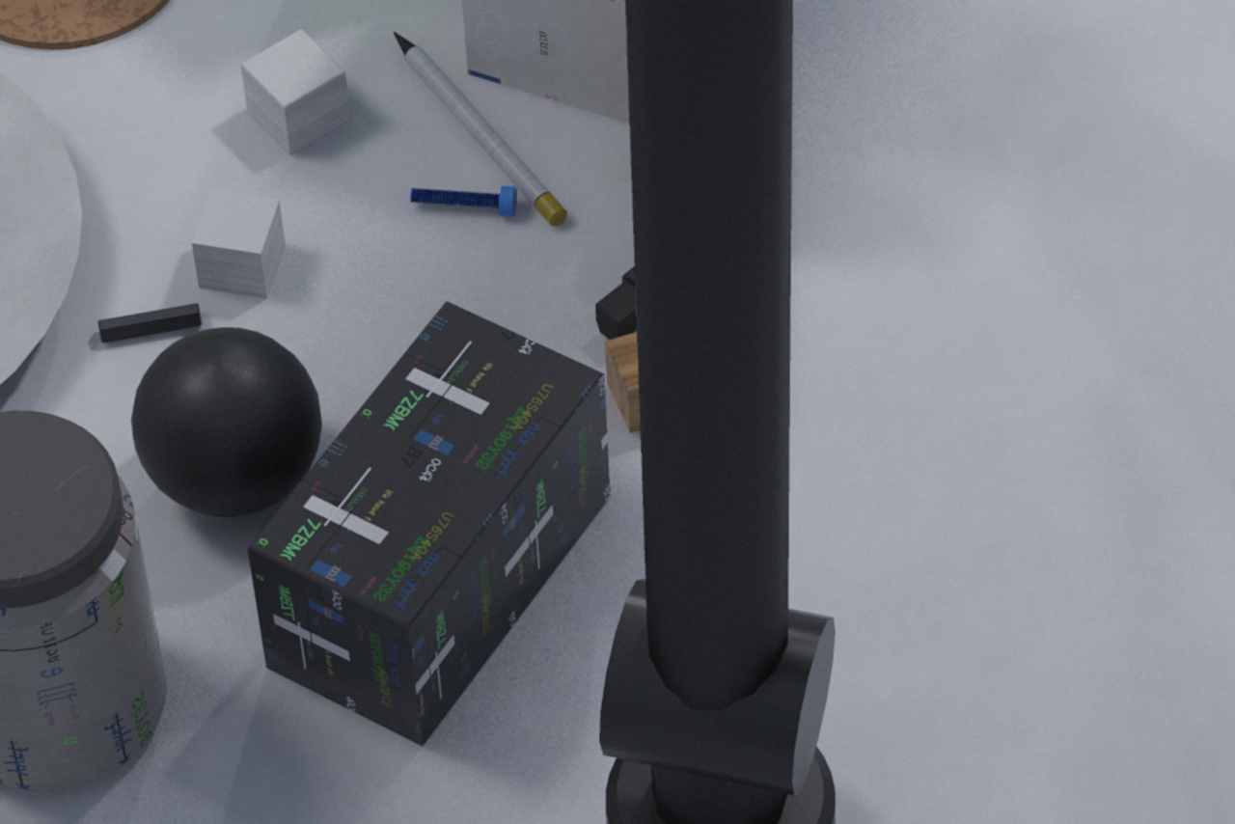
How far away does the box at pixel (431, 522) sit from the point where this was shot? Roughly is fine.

about 1.5 metres

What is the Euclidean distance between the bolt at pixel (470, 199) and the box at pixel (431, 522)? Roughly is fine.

about 0.2 metres

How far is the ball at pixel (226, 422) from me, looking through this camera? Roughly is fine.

about 1.5 metres

